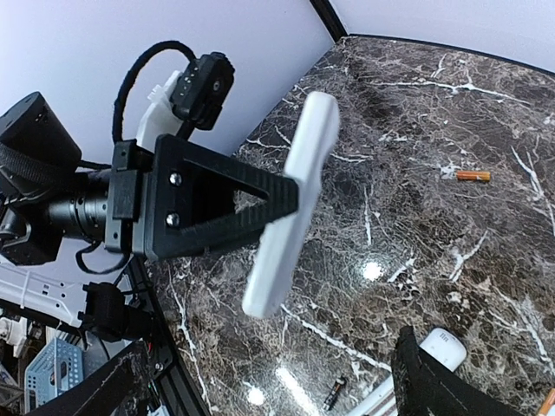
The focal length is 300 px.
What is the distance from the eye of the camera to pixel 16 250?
189mm

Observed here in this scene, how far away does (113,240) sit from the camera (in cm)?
14.5

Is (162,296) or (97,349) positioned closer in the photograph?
(162,296)

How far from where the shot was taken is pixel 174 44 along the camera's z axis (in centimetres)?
18.2

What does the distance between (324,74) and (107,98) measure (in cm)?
43.5

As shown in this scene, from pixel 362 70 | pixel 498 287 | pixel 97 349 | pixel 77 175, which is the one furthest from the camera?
pixel 97 349

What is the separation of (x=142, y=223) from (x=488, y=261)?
32.2 centimetres

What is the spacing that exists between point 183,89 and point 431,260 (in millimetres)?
296

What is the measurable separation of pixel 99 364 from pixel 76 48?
25.72 inches

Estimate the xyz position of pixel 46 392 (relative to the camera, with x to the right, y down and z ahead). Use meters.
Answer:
(-0.652, 0.536, 0.580)

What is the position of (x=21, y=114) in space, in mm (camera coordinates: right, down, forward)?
(-151, -57, 131)

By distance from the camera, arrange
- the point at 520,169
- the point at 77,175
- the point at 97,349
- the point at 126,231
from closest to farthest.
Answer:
the point at 126,231 → the point at 77,175 → the point at 520,169 → the point at 97,349

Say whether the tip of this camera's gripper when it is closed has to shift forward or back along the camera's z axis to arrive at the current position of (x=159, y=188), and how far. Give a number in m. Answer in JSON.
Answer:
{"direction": "forward", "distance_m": 0.052}

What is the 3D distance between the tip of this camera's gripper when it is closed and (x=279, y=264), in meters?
0.064

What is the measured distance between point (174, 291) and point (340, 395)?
346 millimetres

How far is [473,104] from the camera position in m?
0.343

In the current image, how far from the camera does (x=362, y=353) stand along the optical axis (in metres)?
0.288

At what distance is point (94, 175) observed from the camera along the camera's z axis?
187 mm

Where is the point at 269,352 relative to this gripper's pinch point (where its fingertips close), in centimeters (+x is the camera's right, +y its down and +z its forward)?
(-0.1, 13.2, 25.7)

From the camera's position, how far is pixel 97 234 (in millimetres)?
186

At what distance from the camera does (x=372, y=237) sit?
0.349 meters

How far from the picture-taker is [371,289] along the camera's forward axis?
0.319m

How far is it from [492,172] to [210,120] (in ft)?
1.071

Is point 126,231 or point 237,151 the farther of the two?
point 237,151

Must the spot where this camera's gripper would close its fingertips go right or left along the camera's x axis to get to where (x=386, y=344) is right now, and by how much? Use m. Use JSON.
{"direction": "right", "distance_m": 0.124}

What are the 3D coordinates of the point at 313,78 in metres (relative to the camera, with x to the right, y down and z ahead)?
(0.093, -0.277, 0.586)

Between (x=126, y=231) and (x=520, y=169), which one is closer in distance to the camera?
(x=126, y=231)
